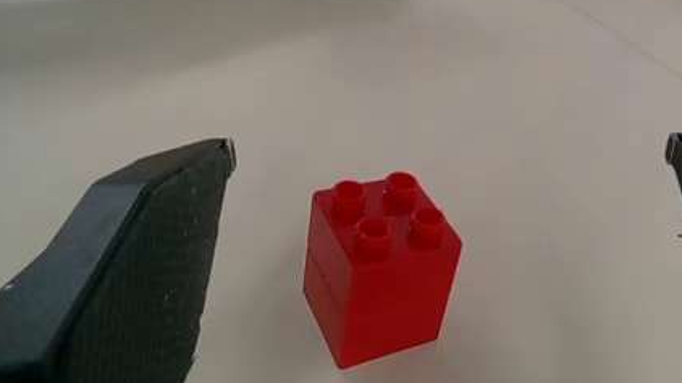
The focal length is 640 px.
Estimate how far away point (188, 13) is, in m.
0.34
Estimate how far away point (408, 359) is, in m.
0.17
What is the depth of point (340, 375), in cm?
16.7
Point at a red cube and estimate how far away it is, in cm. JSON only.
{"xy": [382, 256], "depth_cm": 15.7}
